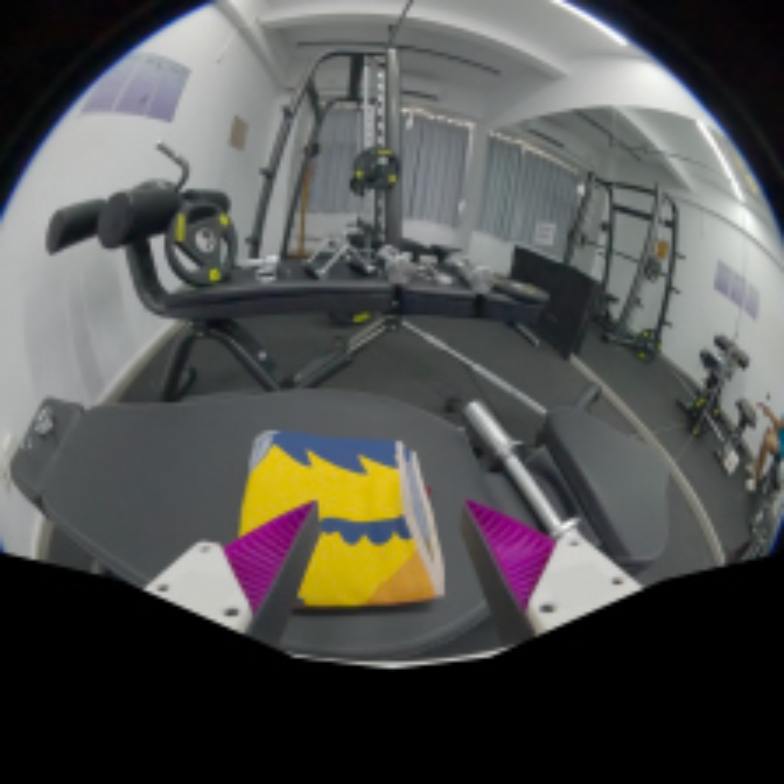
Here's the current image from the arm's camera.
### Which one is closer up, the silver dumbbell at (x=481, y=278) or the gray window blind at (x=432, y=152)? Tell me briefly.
That would be the silver dumbbell.

